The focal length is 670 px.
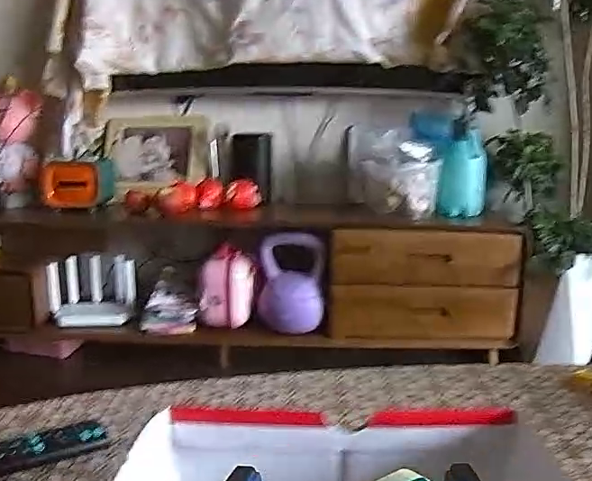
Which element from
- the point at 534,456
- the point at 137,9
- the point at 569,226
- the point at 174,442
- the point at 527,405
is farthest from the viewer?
the point at 137,9

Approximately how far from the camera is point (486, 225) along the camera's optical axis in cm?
173.2

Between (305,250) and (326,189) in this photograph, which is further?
(326,189)

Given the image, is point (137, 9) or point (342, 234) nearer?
point (342, 234)

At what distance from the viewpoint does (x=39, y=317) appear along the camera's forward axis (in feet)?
6.04

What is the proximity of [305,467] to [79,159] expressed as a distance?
1652 mm

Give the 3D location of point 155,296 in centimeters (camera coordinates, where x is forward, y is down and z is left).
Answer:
(185.5, 15.2, 39.4)

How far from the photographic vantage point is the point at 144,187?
1910mm

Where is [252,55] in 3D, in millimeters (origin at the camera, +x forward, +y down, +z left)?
(1832, -517, 125)

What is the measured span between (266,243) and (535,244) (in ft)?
2.36

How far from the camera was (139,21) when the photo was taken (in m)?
1.91

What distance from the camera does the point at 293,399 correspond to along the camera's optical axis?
0.64 m

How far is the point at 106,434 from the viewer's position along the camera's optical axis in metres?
0.54

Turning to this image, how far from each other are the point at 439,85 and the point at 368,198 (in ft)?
1.31

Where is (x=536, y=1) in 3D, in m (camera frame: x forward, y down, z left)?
(1.745, -0.695, -0.663)

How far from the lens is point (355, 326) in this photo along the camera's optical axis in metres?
1.76

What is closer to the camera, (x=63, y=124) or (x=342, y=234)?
(x=342, y=234)

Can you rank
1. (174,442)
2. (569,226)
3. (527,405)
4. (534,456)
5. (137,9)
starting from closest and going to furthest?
(534,456) < (174,442) < (527,405) < (569,226) < (137,9)

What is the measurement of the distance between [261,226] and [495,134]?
72.6 cm

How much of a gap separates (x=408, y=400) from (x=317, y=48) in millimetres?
1373

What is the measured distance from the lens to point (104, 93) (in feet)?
6.26

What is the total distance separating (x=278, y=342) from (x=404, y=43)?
0.91 meters

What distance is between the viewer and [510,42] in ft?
5.41
